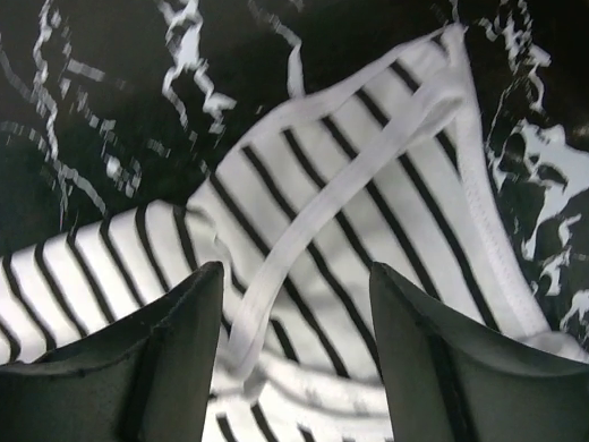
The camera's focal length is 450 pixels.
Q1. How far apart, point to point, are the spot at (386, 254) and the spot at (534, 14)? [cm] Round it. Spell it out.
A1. Twelve centimetres

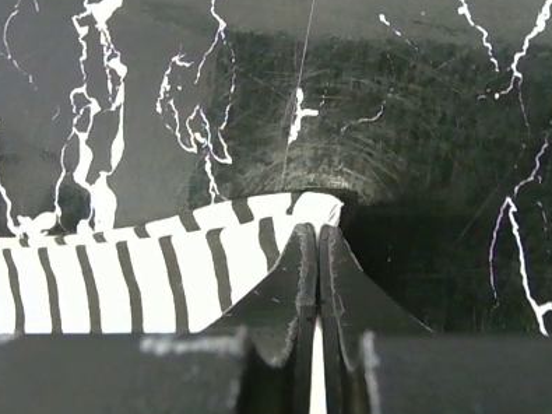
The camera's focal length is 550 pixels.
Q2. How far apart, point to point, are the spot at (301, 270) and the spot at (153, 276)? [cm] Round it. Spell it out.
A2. Nine centimetres

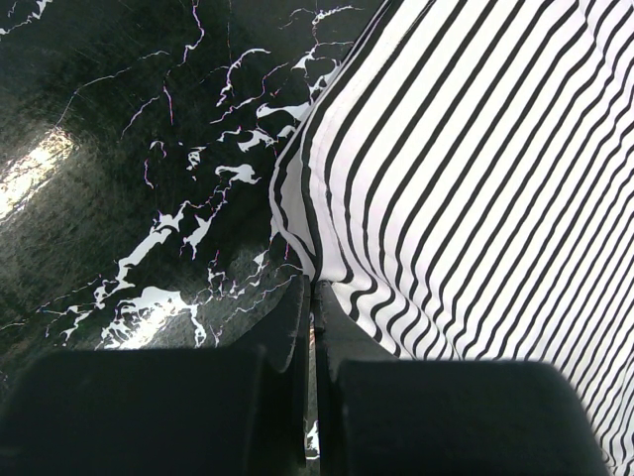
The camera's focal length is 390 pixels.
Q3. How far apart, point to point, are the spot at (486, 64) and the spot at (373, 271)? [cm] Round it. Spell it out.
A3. Fourteen centimetres

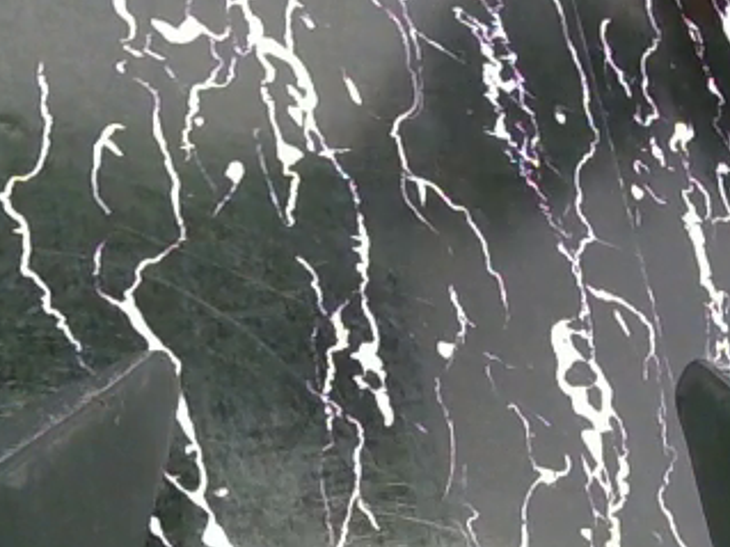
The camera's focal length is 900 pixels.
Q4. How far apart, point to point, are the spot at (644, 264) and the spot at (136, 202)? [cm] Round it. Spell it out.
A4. Twenty-one centimetres

